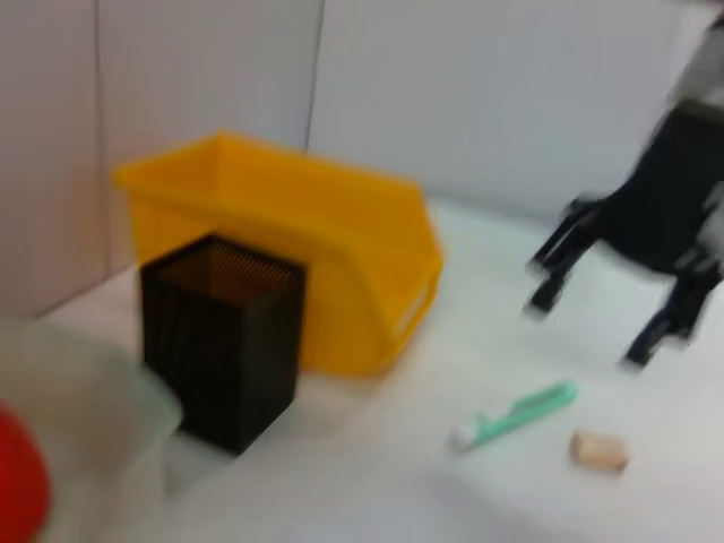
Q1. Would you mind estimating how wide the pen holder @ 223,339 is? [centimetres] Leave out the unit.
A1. 9.6

